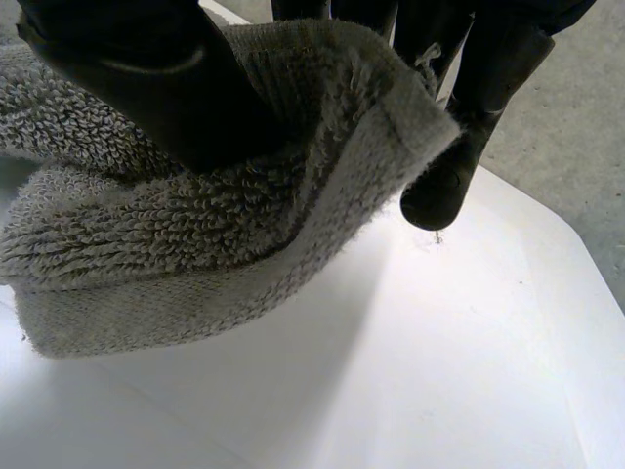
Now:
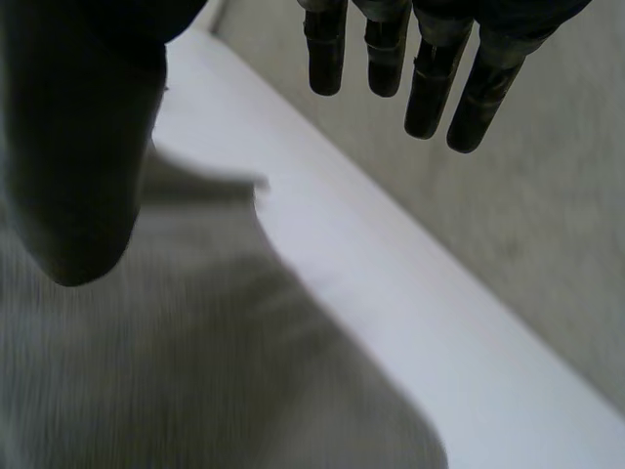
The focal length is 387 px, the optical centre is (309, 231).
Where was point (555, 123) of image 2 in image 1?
out of view
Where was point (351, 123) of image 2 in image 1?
out of view
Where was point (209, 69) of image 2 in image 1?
out of view
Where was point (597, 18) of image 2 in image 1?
out of view
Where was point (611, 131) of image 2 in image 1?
out of view
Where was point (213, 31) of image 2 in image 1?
out of view
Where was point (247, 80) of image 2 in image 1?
out of view
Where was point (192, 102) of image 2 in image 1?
out of view
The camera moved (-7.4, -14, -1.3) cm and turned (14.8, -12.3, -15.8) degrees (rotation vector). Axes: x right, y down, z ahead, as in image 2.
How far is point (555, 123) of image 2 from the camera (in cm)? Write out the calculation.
Match in image 1: out of view, so can't triangulate
Estimated depth ≈ 52.9 cm
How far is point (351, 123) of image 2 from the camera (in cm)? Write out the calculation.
Match in image 1: out of view, so can't triangulate
Estimated depth ≈ 71.2 cm
